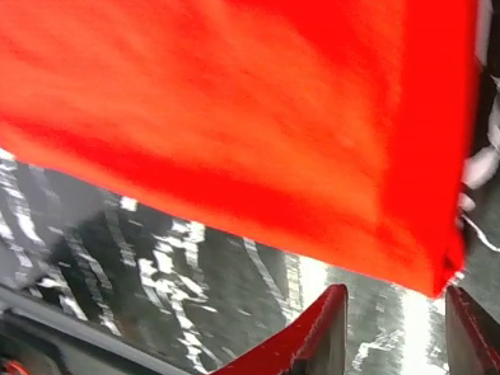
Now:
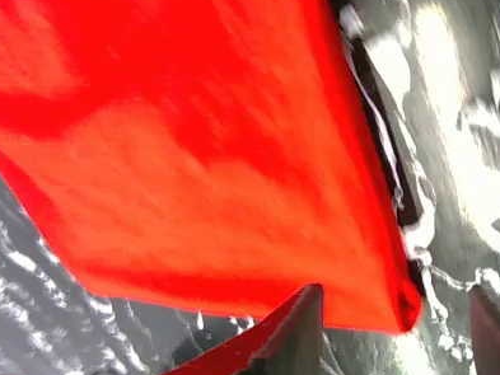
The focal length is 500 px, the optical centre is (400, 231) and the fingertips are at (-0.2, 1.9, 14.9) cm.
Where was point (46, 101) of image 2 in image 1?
out of view
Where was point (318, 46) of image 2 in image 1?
out of view
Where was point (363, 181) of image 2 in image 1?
[453, 92]
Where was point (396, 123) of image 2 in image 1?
out of view
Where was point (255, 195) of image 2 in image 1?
[289, 68]
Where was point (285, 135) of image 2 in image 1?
out of view
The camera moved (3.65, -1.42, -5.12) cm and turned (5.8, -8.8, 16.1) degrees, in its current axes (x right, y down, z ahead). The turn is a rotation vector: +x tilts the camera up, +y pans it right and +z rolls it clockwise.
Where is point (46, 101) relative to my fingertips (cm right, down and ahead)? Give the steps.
Same point in image 1: out of view, so can't triangulate
Estimated depth ~ 22.4 cm
Right of the camera ~ -16.1 cm
Down from the camera ~ -5.9 cm
From the fingertips = (right, down, depth) - fingertips = (-16.1, -5.9, 22.4) - (-0.2, 1.9, 14.9) = (-15.9, -7.8, 7.5) cm
Between the fingers? no
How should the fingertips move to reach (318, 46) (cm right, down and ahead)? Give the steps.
Same point in image 1: out of view, so can't triangulate
Estimated depth ~ 17.2 cm
Right of the camera = (x - centre x) * depth / focal length = (318 - 400) * 17.2 / 500 = -2.8 cm
Down from the camera = (y - centre y) * depth / focal length = (46 - 231) * 17.2 / 500 = -6.4 cm
From the fingertips = (right, down, depth) - fingertips = (-2.8, -6.4, 17.2) - (-0.2, 1.9, 14.9) = (-2.6, -8.3, 2.3) cm
Between the fingers? no
